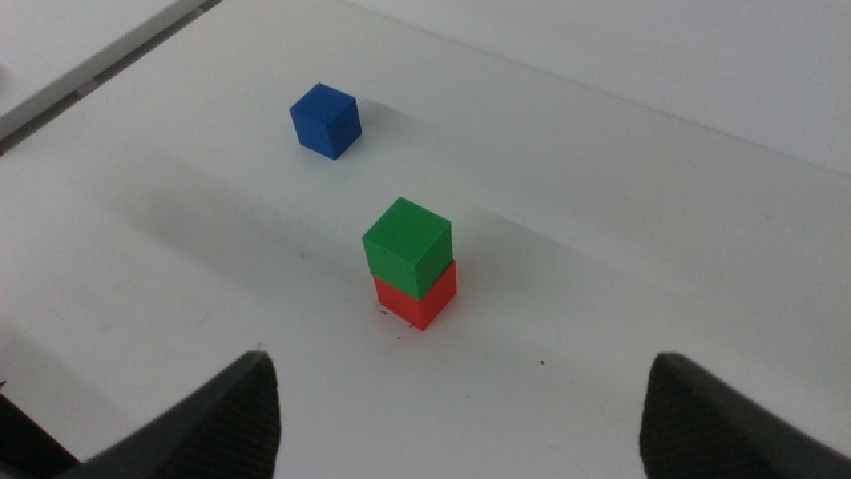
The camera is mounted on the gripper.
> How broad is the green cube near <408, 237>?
Approximately 0.07 m.
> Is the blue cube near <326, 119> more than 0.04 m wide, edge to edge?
Yes.
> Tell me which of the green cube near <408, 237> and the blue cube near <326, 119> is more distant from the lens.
The blue cube.
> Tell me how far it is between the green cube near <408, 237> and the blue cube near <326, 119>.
Approximately 0.21 m.
